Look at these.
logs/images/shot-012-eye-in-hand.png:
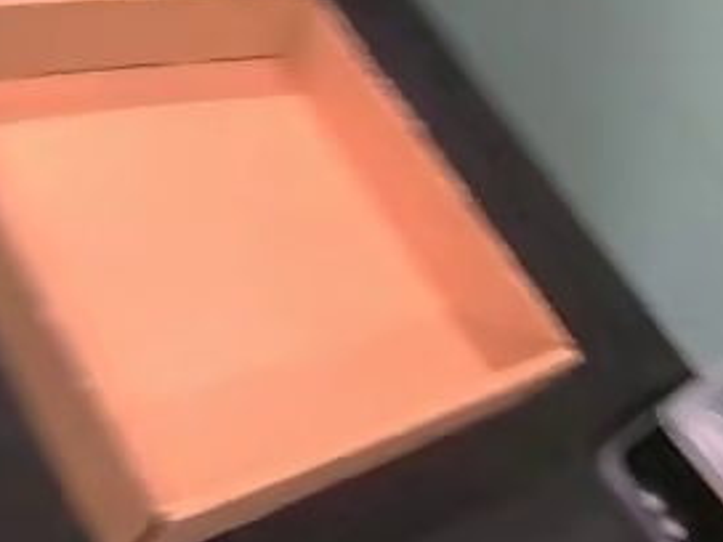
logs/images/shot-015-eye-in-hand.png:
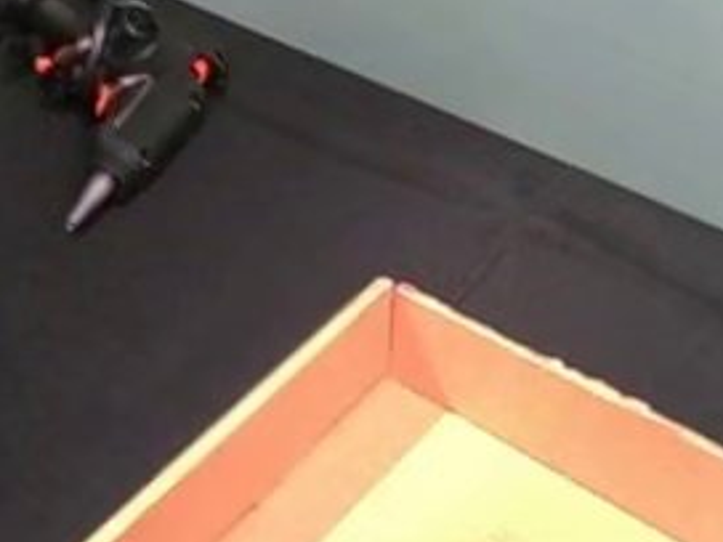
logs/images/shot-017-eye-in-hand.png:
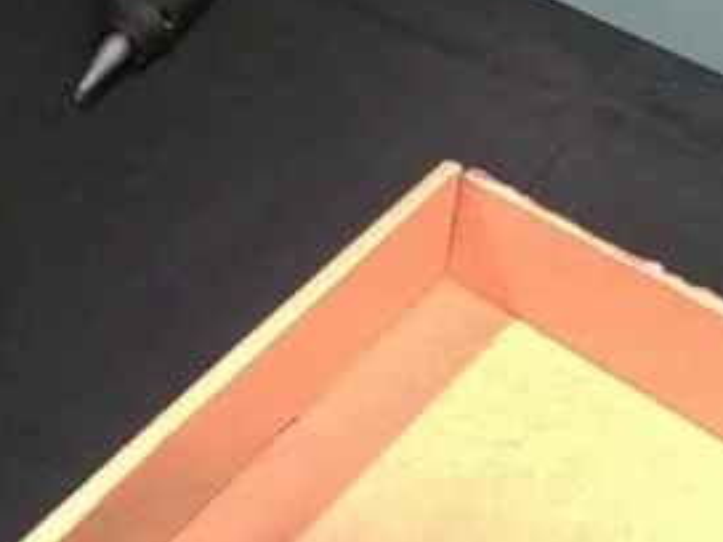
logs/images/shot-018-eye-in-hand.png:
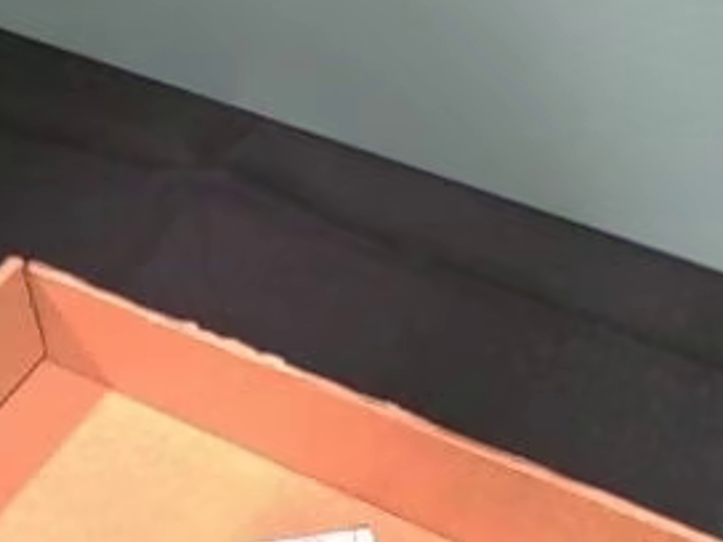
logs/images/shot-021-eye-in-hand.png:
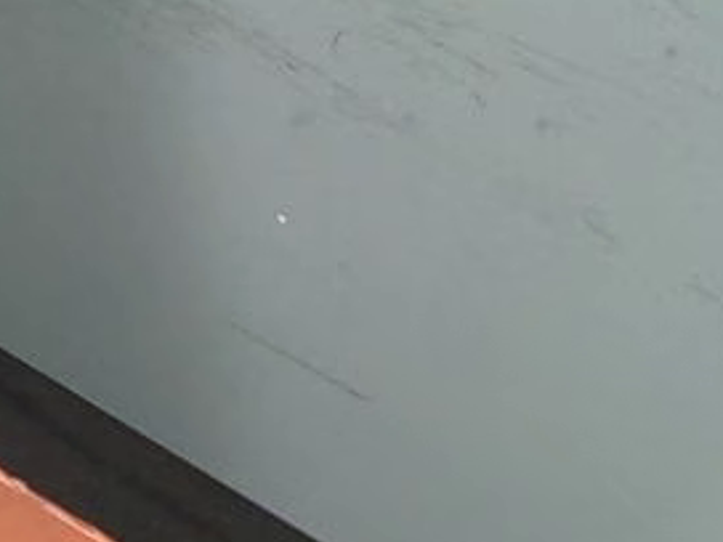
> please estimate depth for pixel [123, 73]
29in
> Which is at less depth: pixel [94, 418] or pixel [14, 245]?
pixel [94, 418]
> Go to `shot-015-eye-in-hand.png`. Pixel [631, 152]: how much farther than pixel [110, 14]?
13in
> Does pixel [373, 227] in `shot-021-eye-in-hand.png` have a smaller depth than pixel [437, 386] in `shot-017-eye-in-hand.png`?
no
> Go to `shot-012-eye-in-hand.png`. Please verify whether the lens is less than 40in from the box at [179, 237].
yes
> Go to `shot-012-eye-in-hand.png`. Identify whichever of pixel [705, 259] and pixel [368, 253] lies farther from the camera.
pixel [705, 259]
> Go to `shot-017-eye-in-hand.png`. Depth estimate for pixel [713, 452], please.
11in
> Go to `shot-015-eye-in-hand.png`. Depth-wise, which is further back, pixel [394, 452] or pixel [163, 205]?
pixel [163, 205]
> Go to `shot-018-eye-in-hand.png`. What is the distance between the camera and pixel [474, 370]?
13in
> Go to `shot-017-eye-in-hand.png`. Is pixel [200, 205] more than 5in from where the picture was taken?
yes
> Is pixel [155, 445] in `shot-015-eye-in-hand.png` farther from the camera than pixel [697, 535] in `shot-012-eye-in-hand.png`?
no
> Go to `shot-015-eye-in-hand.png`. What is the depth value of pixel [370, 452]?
13in
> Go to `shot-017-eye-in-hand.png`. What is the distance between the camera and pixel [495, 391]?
11in
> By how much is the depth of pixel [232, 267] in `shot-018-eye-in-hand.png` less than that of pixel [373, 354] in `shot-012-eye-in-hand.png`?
3in
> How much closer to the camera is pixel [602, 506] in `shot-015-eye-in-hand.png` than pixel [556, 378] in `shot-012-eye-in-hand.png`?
6in
